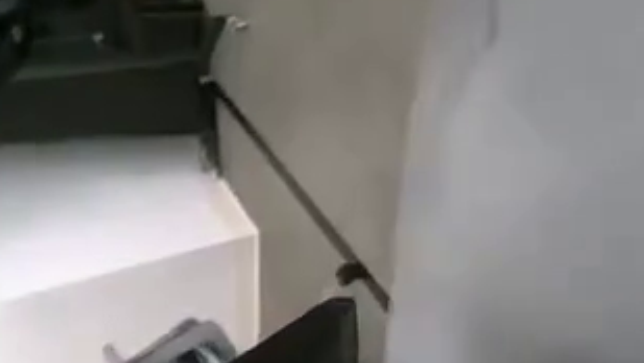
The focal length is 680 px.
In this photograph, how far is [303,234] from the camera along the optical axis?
2.451 meters

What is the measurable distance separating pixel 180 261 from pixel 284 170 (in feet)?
2.195

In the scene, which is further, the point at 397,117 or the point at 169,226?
the point at 169,226

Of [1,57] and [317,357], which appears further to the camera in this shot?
[1,57]

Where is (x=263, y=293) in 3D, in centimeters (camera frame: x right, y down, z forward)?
(-23.7, 48.0, 298.6)

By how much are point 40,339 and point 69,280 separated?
228 millimetres

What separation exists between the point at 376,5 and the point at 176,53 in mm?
1311

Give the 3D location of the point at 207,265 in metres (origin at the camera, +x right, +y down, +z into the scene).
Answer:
(-0.455, 0.349, 2.905)

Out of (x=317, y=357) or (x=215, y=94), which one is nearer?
(x=317, y=357)

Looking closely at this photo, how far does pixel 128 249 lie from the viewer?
9.203 ft

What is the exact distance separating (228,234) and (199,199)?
0.654ft

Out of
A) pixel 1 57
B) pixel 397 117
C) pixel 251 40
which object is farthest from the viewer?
pixel 251 40

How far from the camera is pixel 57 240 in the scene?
2.737m

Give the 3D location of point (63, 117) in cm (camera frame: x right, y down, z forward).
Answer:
(-95.5, -23.7, 278.7)

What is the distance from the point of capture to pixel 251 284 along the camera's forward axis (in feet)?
9.848

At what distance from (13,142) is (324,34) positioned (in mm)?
1435

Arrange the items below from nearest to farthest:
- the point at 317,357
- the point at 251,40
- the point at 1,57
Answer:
the point at 317,357 < the point at 1,57 < the point at 251,40

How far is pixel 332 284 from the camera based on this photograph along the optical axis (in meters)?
2.303

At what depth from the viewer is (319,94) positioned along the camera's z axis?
2.126 meters

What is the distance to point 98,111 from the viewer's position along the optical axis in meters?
2.828

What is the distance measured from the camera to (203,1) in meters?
2.889

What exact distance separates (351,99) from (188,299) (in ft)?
4.357

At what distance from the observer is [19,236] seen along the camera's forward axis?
8.849 feet
